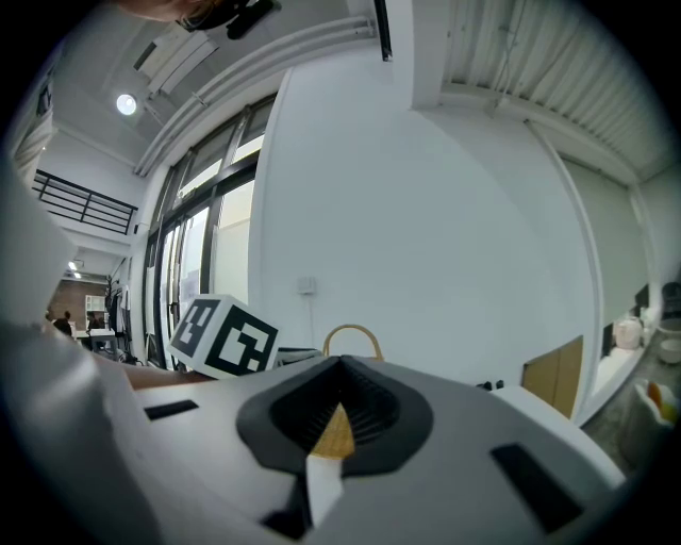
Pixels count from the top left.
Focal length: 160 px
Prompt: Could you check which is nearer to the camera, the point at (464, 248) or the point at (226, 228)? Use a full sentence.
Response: When the point at (464, 248) and the point at (226, 228) are compared by distance to the camera, the closer is the point at (464, 248).

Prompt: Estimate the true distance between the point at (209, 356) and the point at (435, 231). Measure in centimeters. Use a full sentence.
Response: The distance separating the point at (209, 356) and the point at (435, 231) is roughly 82.1 centimetres.

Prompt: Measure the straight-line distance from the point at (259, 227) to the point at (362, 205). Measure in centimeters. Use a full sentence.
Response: The point at (362, 205) lies at a distance from the point at (259, 227) of about 61.2 centimetres.

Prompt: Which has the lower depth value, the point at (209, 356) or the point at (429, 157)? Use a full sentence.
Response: The nearer to the camera, of the point at (209, 356) and the point at (429, 157), is the point at (209, 356).

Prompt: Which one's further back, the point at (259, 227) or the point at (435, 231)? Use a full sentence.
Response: Comparing the point at (259, 227) with the point at (435, 231), the object at greater depth is the point at (259, 227).

